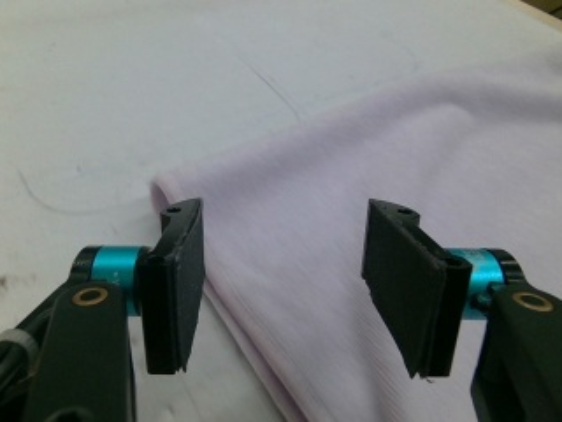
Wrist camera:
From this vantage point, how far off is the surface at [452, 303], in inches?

Close to 2.9 in.

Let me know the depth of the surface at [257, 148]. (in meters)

The depth is 0.184 m.

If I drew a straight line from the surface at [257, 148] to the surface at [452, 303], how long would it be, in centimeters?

My estimate is 12.7 cm.

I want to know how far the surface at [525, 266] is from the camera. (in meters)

Maybe 0.183 m.

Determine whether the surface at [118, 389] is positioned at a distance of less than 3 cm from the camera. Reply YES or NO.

NO

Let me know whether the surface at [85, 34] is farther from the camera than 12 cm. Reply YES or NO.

YES

